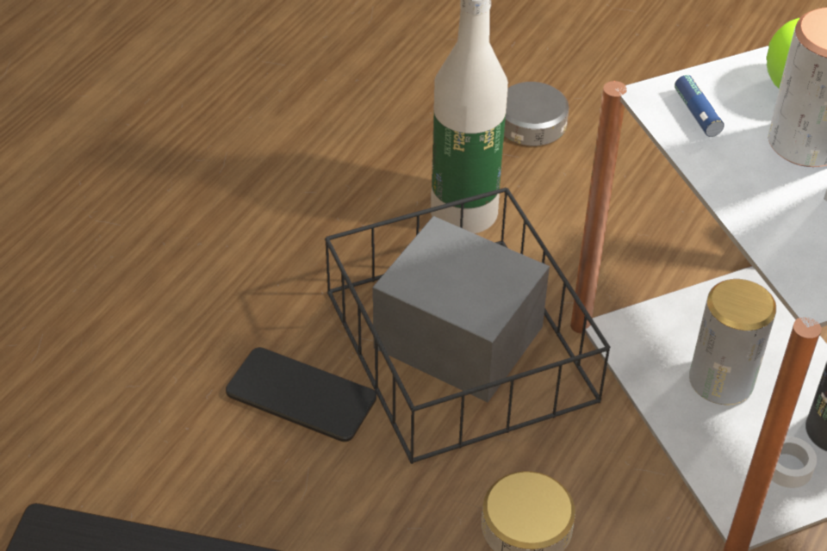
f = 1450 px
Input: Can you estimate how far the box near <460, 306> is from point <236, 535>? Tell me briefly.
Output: Straight line: 1 foot.
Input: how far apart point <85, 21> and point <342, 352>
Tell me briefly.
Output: approx 2 feet
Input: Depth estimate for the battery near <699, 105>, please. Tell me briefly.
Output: It's roughly 4 feet from the lens.
